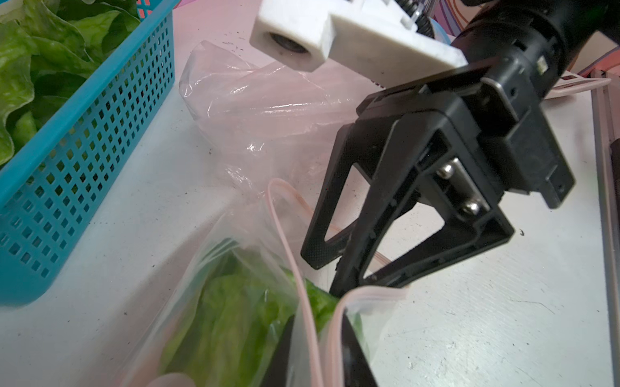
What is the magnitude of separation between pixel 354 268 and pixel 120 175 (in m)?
0.27

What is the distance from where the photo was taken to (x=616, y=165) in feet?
1.08

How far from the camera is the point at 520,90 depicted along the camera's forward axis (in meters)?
0.09

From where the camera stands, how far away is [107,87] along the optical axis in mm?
223

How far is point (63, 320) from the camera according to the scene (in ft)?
0.69

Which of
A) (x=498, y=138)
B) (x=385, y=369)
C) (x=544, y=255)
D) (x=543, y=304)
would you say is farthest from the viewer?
(x=544, y=255)

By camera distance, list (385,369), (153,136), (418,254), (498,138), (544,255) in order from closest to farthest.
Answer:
(498,138) < (418,254) < (385,369) < (544,255) < (153,136)

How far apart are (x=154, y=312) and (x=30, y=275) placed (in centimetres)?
8.2

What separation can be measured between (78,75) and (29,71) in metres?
0.04

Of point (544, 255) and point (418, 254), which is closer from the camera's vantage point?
point (418, 254)

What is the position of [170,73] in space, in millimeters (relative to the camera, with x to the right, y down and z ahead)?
(-176, -143, 341)

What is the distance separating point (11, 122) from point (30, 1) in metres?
0.13

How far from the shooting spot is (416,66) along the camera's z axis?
0.396 feet

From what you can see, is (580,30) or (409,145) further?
(580,30)

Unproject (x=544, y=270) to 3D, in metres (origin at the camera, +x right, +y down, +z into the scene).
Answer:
(0.223, 0.068, 0.256)

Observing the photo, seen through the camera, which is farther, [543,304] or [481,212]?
[543,304]

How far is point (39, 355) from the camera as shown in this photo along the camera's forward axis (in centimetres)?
19.8

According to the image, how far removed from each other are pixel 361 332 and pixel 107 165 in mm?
255

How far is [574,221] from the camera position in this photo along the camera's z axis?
28.9 centimetres

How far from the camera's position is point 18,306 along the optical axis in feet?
0.70

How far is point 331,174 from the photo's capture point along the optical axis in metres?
0.15

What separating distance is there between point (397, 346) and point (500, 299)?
104 millimetres

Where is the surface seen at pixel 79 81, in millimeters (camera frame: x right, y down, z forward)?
(-190, -87, 224)
